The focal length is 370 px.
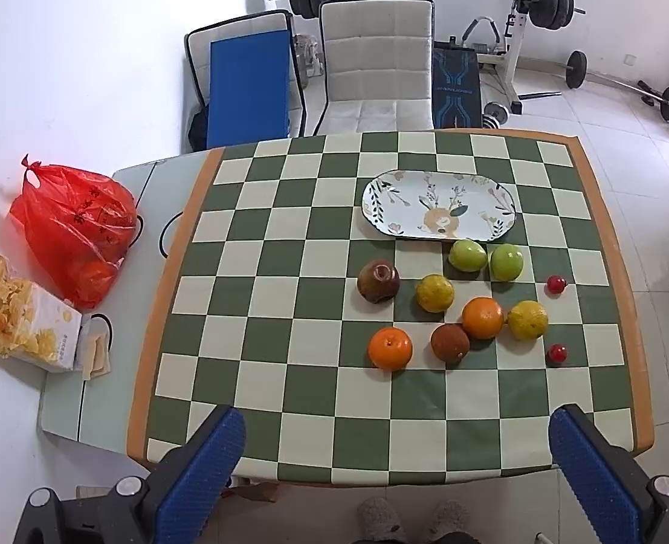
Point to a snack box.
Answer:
(19, 321)

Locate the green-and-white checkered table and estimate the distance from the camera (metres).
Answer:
[248,312], 0.604 metres

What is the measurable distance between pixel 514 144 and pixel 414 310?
0.469 m

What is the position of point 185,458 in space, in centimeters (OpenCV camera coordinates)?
(-4.3, 5.0, 8.7)

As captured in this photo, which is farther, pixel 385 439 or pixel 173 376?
pixel 173 376

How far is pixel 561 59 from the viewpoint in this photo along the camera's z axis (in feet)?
6.427

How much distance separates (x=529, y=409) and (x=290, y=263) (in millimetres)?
452

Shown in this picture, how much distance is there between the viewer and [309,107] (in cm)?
145.9

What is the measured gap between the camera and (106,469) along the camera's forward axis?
1.992 ft

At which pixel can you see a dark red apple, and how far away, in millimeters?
(378, 281), 536 millimeters

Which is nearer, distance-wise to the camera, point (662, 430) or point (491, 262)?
point (491, 262)

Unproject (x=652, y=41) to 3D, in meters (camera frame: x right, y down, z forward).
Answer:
(2.153, -1.771, 1.519)

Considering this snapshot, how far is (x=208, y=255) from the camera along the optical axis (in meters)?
0.677

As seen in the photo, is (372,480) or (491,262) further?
(491,262)

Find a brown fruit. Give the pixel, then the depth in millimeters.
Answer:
(449, 342), 480 millimeters

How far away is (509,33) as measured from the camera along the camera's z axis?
170.7 centimetres

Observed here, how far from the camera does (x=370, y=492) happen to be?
102.7 cm

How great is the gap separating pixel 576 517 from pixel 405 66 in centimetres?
170.9

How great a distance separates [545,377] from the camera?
474 millimetres

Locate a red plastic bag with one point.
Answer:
(71, 227)

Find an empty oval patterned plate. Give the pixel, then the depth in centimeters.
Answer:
(439, 206), 64.6 centimeters

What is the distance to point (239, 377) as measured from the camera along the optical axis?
551mm

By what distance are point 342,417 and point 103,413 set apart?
1.484 ft
